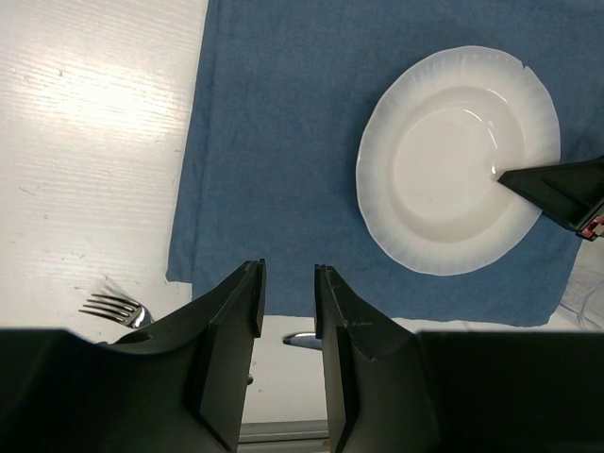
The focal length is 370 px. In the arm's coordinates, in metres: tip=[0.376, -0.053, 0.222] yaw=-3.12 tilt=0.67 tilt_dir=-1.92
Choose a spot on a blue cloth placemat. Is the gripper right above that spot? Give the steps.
Blue cloth placemat: at (296, 73)
Spot straight below the gripper: (235, 191)
Error right in the picture ≈ 0.057 m
Error up in the picture ≈ 0.102 m
Picture right, in the arm's axes = (cos(yaw), sin(yaw)) = (cos(-3.12), sin(-3.12)) = (-1.000, -0.022)
Picture up, in the arm's axes = (-sin(yaw), cos(yaw)) = (0.022, -1.000)
Move = error right × picture right + error up × picture up = 0.057 × (-1.000, -0.022) + 0.102 × (0.022, -1.000) = (-0.055, -0.103) m
Goal = tip + move = (0.376, -0.053) + (-0.055, -0.103) = (0.321, -0.156) m
Length of the move = √((-0.055)² + (-0.103)²) = 0.117 m
Lined up (within 0.02 m)? 0.117 ≥ 0.02, so no
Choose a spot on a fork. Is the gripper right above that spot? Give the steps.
Fork: at (123, 310)
Spot straight below the gripper: (235, 191)
Error right in the picture ≈ -0.109 m
Error up in the picture ≈ -0.111 m
Picture right, in the arm's axes = (cos(yaw), sin(yaw)) = (cos(-3.12), sin(-3.12)) = (-1.000, -0.022)
Picture up, in the arm's axes = (-sin(yaw), cos(yaw)) = (0.022, -1.000)
Move = error right × picture right + error up × picture up = -0.109 × (-1.000, -0.022) + (-0.111) × (0.022, -1.000) = (0.107, 0.113) m
Goal = tip + move = (0.376, -0.053) + (0.107, 0.113) = (0.483, 0.060) m
Length of the move = √(0.107² + 0.113²) = 0.156 m
Lined up (within 0.02 m)? 0.156 ≥ 0.02, so no
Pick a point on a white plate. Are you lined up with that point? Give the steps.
White plate: at (468, 117)
Spot straight below the gripper: (235, 191)
Error right in the picture ≈ 0.225 m
Error up in the picture ≈ 0.066 m
Picture right, in the arm's axes = (cos(yaw), sin(yaw)) = (cos(-3.12), sin(-3.12)) = (-1.000, -0.022)
Picture up, in the arm's axes = (-sin(yaw), cos(yaw)) = (0.022, -1.000)
Move = error right × picture right + error up × picture up = 0.225 × (-1.000, -0.022) + 0.066 × (0.022, -1.000) = (-0.224, -0.071) m
Goal = tip + move = (0.376, -0.053) + (-0.224, -0.071) = (0.152, -0.124) m
Length of the move = √((-0.224)² + (-0.071)²) = 0.235 m
Lined up (within 0.02 m)? 0.235 ≥ 0.02, so no
